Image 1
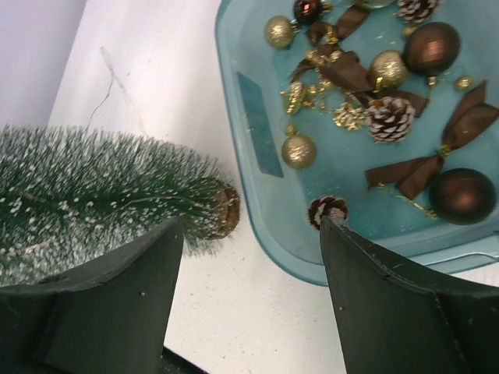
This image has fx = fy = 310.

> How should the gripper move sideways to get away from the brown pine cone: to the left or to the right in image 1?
Left.
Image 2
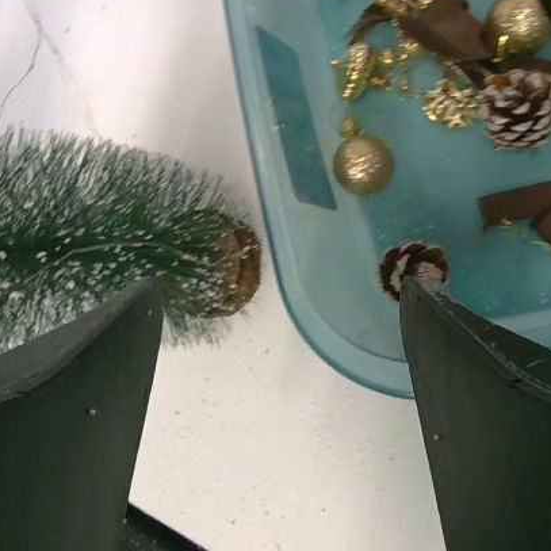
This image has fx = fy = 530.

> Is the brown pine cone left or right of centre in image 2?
Right.
